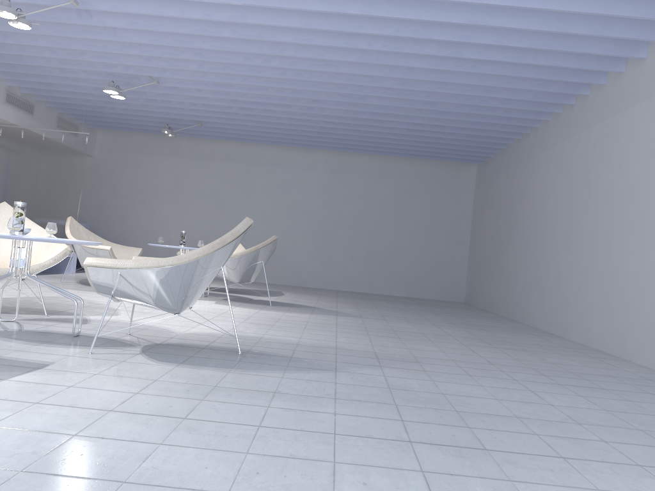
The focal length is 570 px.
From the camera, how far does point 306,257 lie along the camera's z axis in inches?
408

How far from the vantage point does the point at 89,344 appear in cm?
299

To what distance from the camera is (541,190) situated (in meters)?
6.82

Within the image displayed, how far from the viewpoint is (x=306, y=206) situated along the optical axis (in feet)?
34.0

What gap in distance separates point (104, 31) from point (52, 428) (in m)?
4.76

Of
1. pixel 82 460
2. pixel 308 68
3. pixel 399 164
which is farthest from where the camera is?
pixel 399 164

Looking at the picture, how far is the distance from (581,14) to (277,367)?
3533 millimetres

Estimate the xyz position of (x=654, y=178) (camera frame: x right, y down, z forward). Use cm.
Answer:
(251, -52, 436)

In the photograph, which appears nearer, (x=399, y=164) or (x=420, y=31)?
(x=420, y=31)

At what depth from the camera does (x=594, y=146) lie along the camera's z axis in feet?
17.9

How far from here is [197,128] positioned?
929cm

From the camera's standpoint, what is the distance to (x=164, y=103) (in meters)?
7.89

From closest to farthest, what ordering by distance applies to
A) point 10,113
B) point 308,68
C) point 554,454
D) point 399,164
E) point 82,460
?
1. point 82,460
2. point 554,454
3. point 308,68
4. point 10,113
5. point 399,164

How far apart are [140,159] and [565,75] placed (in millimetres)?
7651

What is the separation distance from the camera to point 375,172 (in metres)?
10.4

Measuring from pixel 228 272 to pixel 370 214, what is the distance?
488 cm

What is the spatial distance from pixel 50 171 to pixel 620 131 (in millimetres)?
7024

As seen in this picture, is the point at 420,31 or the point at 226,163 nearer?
the point at 420,31

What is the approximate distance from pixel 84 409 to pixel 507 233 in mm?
7041

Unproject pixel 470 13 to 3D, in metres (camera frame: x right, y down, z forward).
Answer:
(1.09, -1.77, 4.32)

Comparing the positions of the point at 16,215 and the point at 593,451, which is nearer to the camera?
the point at 593,451

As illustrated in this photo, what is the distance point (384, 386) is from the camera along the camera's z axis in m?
2.67

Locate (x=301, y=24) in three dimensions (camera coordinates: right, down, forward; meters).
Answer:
(-0.21, -1.83, 4.70)
